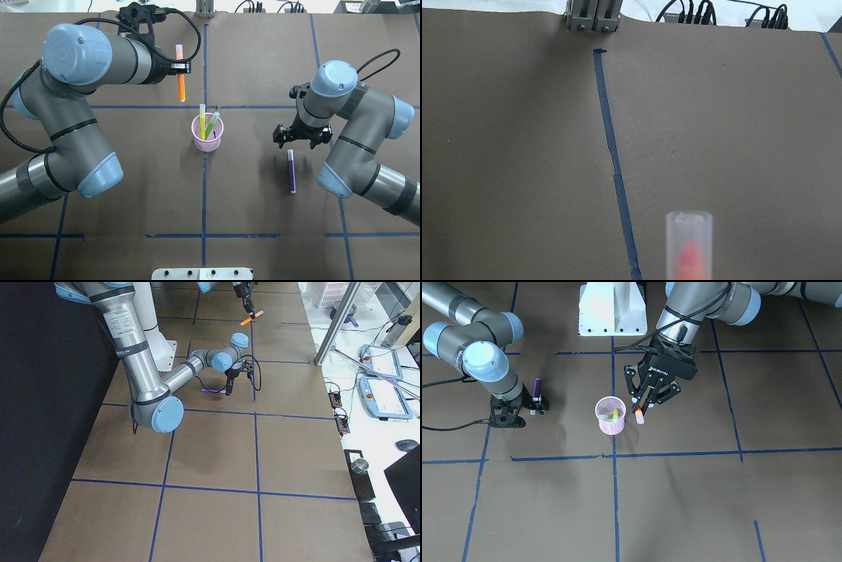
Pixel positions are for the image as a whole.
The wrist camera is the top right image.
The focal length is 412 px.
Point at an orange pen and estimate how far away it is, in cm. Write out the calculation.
Location: (689, 276)
Edge pixels: (667, 278), (711, 278)
Apparent size = 711 − 667 = 44 px
Actual size ≈ 1.5 cm
Distance = focal length × actual size ÷ apparent size = 412 × 1.5 ÷ 44 = 14.0 cm
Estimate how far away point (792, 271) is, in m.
0.461
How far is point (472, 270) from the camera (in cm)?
36.9
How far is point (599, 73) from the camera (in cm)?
52.5
